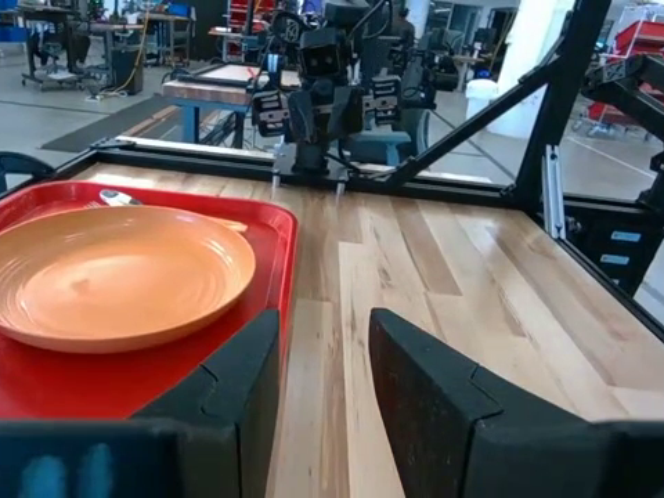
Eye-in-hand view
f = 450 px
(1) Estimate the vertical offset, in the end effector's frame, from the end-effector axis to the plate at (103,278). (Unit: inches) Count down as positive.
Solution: 4.6
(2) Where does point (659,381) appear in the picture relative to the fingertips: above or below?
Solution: below
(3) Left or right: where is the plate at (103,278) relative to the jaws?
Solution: left
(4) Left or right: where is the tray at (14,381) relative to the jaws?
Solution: left
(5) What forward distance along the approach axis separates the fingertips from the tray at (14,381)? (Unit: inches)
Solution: 6.5
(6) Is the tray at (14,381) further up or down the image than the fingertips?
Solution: down
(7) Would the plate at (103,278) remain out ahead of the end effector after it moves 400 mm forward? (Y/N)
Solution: N
